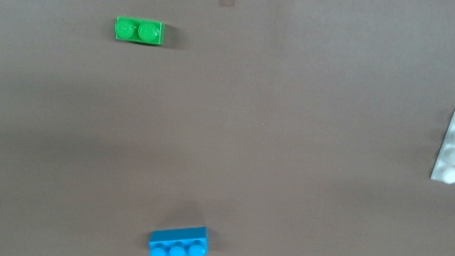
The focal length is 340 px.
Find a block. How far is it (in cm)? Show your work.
Pixel: (179, 244)
Edge pixels: (150, 247), (207, 242)
Apparent size = √((207 − 150)² + (247 − 242)²) = 57 px
Actual size ≈ 9.5 cm
Distance = focal length × actual size ÷ apparent size = 340 × 9.5 ÷ 57 = 56.7 cm
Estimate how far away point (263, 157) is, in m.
0.57
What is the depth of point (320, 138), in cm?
55.8
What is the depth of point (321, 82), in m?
0.53
